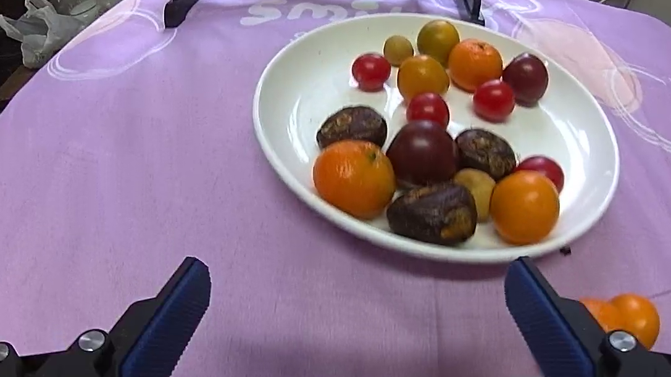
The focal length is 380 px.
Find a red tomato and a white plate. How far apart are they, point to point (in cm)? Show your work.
Red tomato: pixel (493, 102), depth ≈ 26.1 cm
White plate: pixel (305, 85), depth ≈ 28.1 cm
Offset across the image ≈ 13.8 cm
Depth offset = 28.1 - 26.1 = 2.0 cm
Straight-line distance = sqrt(offset across the image^2 + depth offset^2) = sqrt(13.8^2 + 2.0^2) = 13.9 cm
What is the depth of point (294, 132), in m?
0.247
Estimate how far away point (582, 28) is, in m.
0.398
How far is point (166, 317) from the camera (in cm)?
8.2
